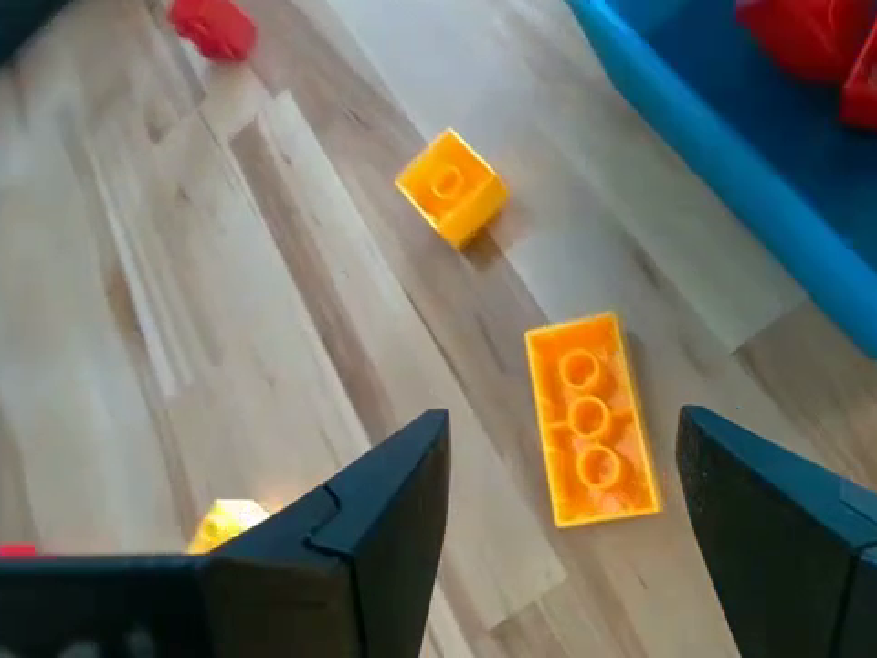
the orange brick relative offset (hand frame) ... 0.01 m to the right, 0.04 m down and 0.07 m forward.
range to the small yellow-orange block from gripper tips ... 0.16 m.
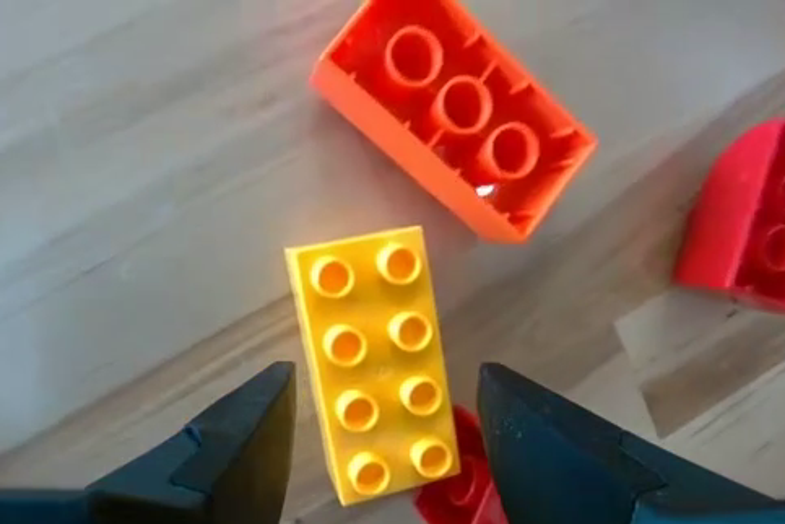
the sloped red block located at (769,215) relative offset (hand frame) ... 0.11 m to the right, 0.03 m up and 0.05 m forward.
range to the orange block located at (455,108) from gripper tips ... 0.07 m.
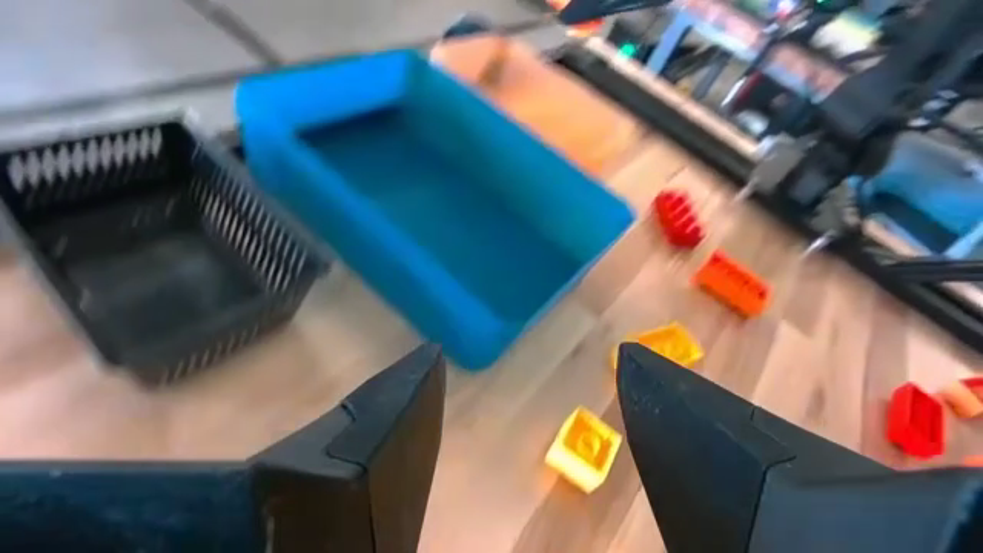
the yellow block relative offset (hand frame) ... 0.04 m to the right, 0.14 m down and 0.14 m forward.
